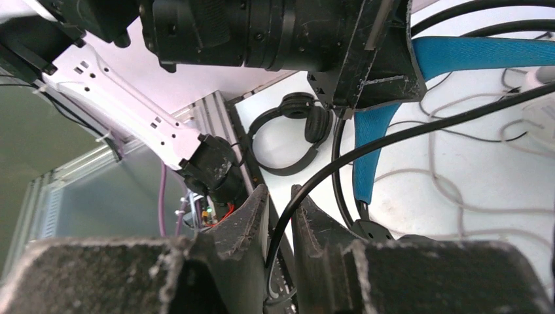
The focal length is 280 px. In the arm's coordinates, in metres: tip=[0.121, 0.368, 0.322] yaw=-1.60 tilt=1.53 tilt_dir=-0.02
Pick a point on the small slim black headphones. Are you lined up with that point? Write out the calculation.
Small slim black headphones: at (297, 107)
Where the gripper would land if lowered straight down: (350, 298)
Gap right in the image: about -0.044 m
Gap up in the image: about 0.325 m
Image right, in the arm's axes = (cos(yaw), sin(yaw)) = (cos(-1.60), sin(-1.60)) = (-0.029, -1.000)
Image up, in the arm's axes = (-sin(yaw), cos(yaw)) = (1.000, -0.029)
Move = gap right * image right + gap up * image up = -0.044 * (-0.029, -1.000) + 0.325 * (1.000, -0.029) = (0.326, 0.035) m
Goal = tip + move = (0.121, 0.368) + (0.326, 0.035) = (0.447, 0.403) m
Length of the move = sqrt(0.326^2 + 0.035^2) = 0.328 m
Lined up (within 0.02 m)? 0.328 >= 0.02, so no
